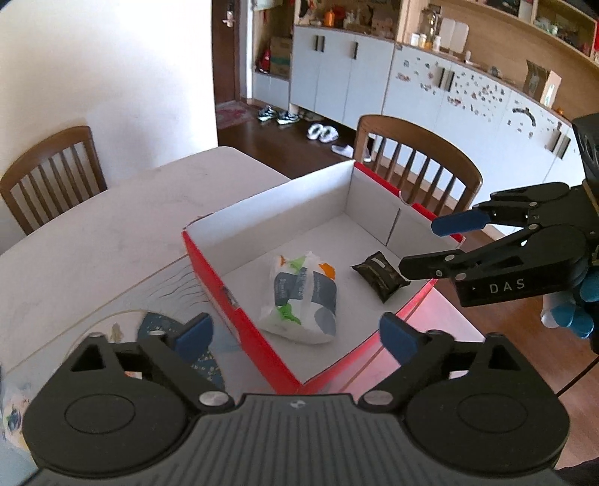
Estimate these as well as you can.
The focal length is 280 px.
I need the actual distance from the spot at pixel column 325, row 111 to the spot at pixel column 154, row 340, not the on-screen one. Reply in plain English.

About 95.4 inches, straight-line.

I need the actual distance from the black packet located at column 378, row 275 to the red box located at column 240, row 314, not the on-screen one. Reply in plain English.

About 8.1 inches, straight-line.

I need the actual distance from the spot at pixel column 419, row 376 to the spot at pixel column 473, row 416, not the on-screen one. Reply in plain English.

About 0.9 inches, straight-line.

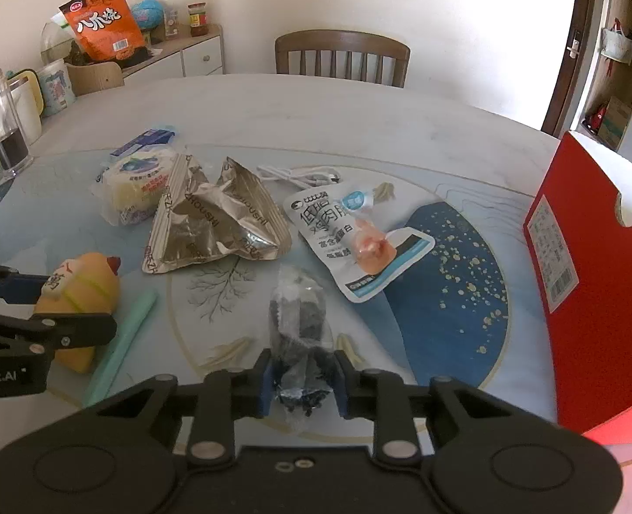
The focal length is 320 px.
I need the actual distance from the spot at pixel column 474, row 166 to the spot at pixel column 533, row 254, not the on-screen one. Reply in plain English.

About 5.6 inches, straight-line.

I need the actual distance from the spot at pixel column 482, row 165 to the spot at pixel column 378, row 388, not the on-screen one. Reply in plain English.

About 13.7 inches, straight-line.

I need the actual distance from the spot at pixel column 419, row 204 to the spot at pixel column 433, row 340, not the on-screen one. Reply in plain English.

About 5.3 inches, straight-line.

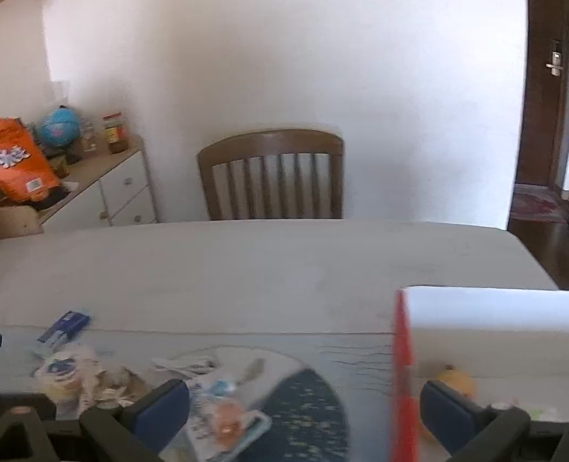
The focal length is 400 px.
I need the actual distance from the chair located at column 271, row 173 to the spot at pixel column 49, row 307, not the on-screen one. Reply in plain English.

About 34.2 inches, straight-line.

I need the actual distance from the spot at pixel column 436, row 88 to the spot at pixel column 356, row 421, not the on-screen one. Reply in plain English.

About 43.1 inches, straight-line.

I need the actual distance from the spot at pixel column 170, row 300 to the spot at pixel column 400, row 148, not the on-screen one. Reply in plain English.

About 37.8 inches, straight-line.

